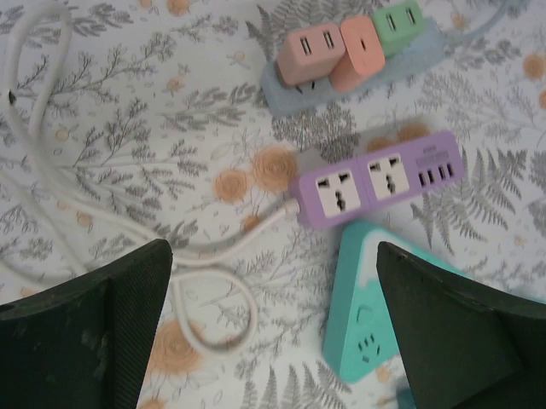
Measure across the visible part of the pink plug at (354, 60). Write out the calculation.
Real size ≈ 4.4 cm
Endpoints: (341, 23), (362, 81)
Apparent size = √((362 − 341)² + (81 − 23)²) = 62 px
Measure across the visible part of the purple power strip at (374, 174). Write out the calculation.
Real size ≈ 4.7 cm
Endpoints: (368, 154), (385, 205)
Apparent size = √((385 − 368)² + (205 − 154)²) = 54 px
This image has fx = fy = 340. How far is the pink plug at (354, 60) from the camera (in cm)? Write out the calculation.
Distance from the camera = focal length × real size ÷ apparent size = 340 × 4.4 ÷ 62 = 24.1 cm
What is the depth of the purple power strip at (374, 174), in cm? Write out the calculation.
Distance from the camera = focal length × real size ÷ apparent size = 340 × 4.7 ÷ 54 = 29.6 cm
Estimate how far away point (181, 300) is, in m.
0.274
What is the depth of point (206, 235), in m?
0.286
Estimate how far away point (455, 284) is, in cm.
9.2
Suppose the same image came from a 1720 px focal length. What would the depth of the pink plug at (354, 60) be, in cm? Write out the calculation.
Distance from the camera = focal length × real size ÷ apparent size = 1720 × 4.4 ÷ 62 = 122.1 cm
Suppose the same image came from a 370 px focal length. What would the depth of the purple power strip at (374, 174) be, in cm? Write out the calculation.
Distance from the camera = focal length × real size ÷ apparent size = 370 × 4.7 ÷ 54 = 32.2 cm
